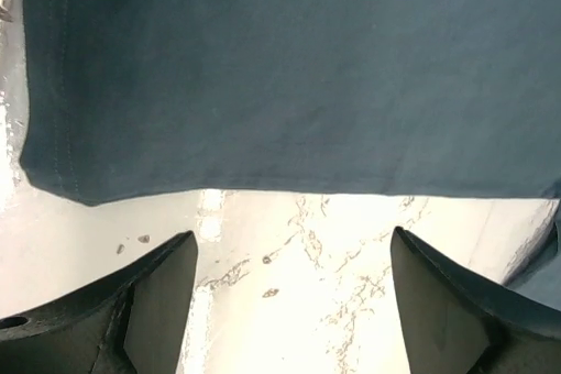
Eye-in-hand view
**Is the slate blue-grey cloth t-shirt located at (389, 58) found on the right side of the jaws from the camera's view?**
Yes.

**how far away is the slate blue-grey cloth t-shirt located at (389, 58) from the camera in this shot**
It's about 0.22m away.

